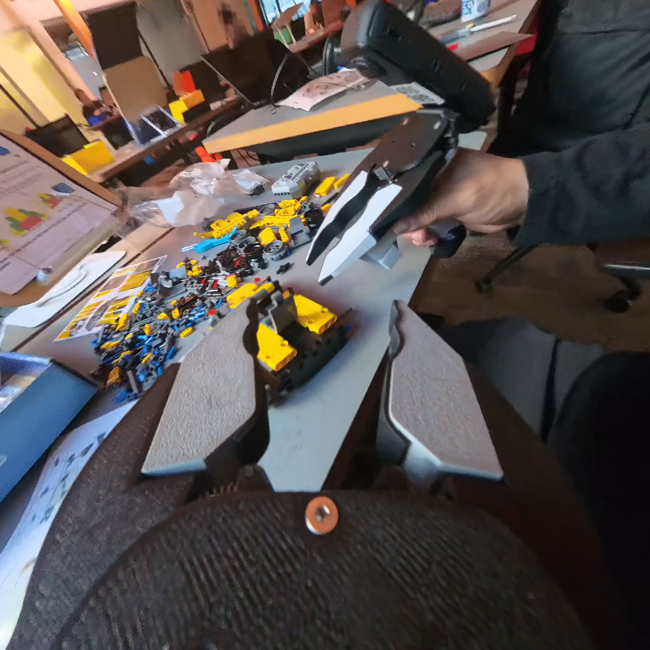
Check whether the distance from the camera to the spot at (486, 337) exceeds 700 millimeters. (yes/no)
Answer:
No.
quick q: the spot at (112, 32) farther from cam than the spot at (541, 340)? (yes/no)
Answer:
Yes.
From the viewpoint of this shot, is the spot at (107, 203) under 400 millimeters away? (yes/no)
Answer:
No.
What's the distance from my viewpoint to the spot at (161, 43)?
Answer:
The z-distance from the camera to the spot at (161, 43) is 4820 millimeters.
Which one's further back, the spot at (98, 36) or the spot at (437, 324)?
Answer:
Given the spot at (98, 36) and the spot at (437, 324), the farther one from the lens is the spot at (98, 36).
